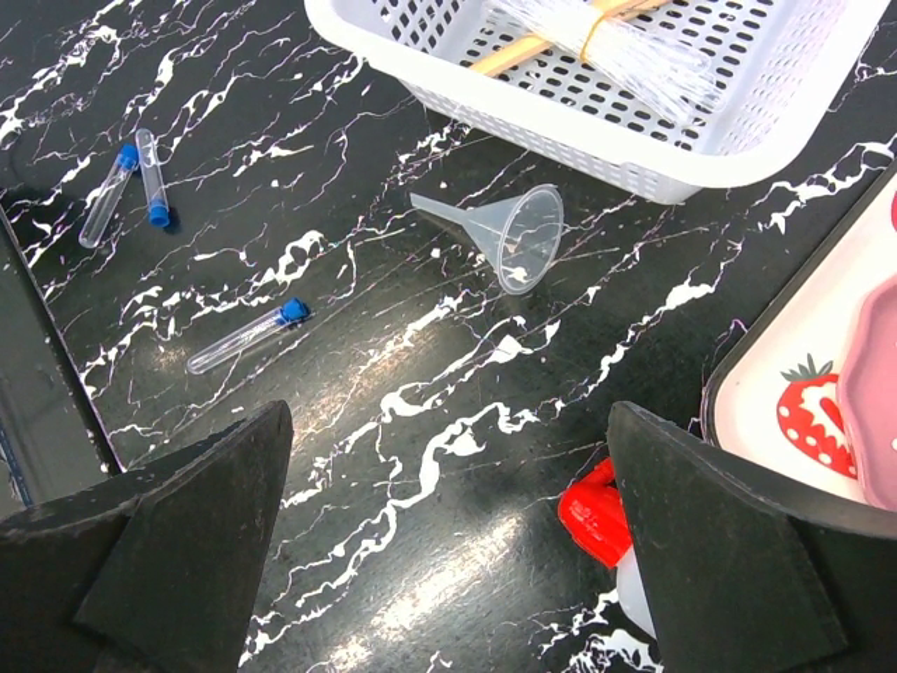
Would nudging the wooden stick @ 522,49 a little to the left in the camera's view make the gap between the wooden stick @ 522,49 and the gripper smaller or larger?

smaller

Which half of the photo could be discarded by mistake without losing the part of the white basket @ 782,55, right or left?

left

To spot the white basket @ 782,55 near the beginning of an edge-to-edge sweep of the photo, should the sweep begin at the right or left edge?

right

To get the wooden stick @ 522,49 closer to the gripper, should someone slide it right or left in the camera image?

left

